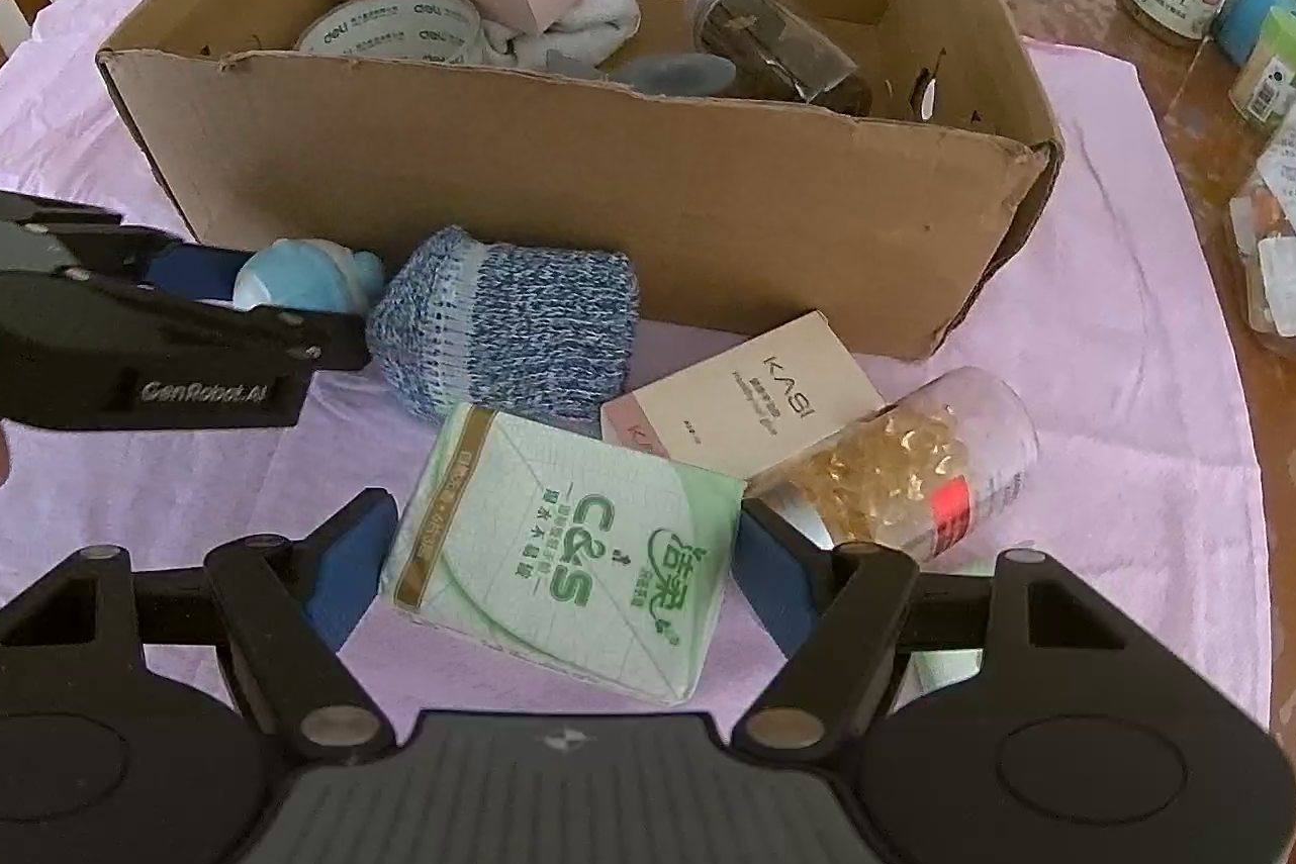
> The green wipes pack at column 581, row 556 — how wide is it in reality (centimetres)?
Maybe 5.8 cm.
